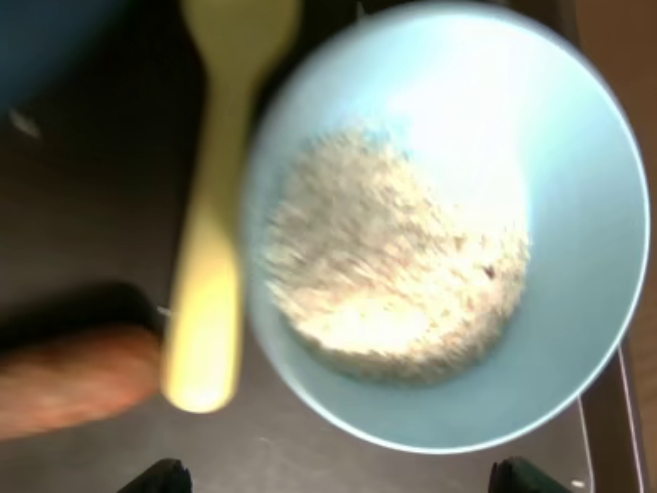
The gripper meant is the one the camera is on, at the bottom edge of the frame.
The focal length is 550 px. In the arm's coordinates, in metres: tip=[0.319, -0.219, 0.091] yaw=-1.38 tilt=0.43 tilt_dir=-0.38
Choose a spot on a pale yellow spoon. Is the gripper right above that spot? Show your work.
Pale yellow spoon: pixel (240, 19)
Spot straight below the gripper: (266, 363)
Error right in the picture ≈ -0.009 m
Error up in the picture ≈ 0.108 m
Picture right, in the arm's axes = (cos(yaw), sin(yaw)) = (cos(-1.38), sin(-1.38)) = (0.190, -0.982)
Picture up, in the arm's axes = (-sin(yaw), cos(yaw)) = (0.982, 0.190)
Move = error right * picture right + error up * picture up = -0.009 * (0.190, -0.982) + 0.108 * (0.982, 0.190) = (0.104, 0.029) m
New position = tip + move = (0.319, -0.219) + (0.104, 0.029) = (0.423, -0.190) m
Length of the move = sqrt(0.104^2 + 0.029^2) = 0.108 m
Lined up (within 0.02 m)? 0.108 >= 0.02, so no
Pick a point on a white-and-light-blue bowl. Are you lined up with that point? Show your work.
White-and-light-blue bowl: pixel (446, 73)
Spot straight below the gripper: (266, 363)
Error right in the picture ≈ 0.049 m
Error up in the picture ≈ 0.091 m
Picture right, in the arm's axes = (cos(yaw), sin(yaw)) = (cos(-1.38), sin(-1.38)) = (0.190, -0.982)
Picture up, in the arm's axes = (-sin(yaw), cos(yaw)) = (0.982, 0.190)
Move = error right * picture right + error up * picture up = 0.049 * (0.190, -0.982) + 0.091 * (0.982, 0.190) = (0.099, -0.031) m
New position = tip + move = (0.319, -0.219) + (0.099, -0.031) = (0.418, -0.250) m
Length of the move = sqrt(0.099^2 + (-0.031)^2) = 0.104 m
Lined up (within 0.02 m)? 0.104 >= 0.02, so no
